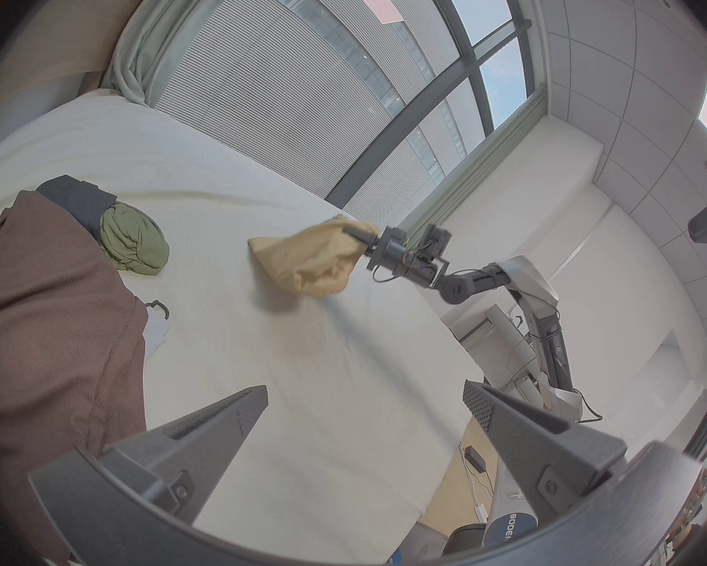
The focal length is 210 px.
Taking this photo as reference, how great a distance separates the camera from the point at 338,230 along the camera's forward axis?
0.41 metres

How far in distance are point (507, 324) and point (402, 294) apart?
1761mm

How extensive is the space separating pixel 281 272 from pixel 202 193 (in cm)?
33.1

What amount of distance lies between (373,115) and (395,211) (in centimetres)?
89.4

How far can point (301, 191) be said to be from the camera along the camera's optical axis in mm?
1140

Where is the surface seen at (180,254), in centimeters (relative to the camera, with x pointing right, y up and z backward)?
(-29.5, 4.7, -29.5)

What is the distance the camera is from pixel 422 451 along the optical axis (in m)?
0.35

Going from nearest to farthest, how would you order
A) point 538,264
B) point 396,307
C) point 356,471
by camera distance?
point 356,471, point 396,307, point 538,264

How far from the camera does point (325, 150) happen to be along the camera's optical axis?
1.28 meters

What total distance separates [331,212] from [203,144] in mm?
767

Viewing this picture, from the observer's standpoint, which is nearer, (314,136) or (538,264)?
(314,136)

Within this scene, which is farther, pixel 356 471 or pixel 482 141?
pixel 482 141

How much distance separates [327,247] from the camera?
1.274 ft

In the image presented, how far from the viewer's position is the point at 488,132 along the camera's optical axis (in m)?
1.65

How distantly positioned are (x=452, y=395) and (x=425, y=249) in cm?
53.5

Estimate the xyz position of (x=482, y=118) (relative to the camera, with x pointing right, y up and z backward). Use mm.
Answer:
(1246, 1613, -1500)

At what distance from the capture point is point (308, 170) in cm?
133.1

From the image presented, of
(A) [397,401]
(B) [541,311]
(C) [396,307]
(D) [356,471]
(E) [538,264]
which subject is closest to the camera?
(D) [356,471]

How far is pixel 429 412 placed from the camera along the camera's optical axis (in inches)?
18.25

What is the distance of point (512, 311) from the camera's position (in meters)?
2.13

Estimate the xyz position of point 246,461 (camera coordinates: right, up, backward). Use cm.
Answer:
(-11.9, -19.5, -17.2)

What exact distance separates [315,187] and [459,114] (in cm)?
141.9

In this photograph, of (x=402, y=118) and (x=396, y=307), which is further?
(x=402, y=118)
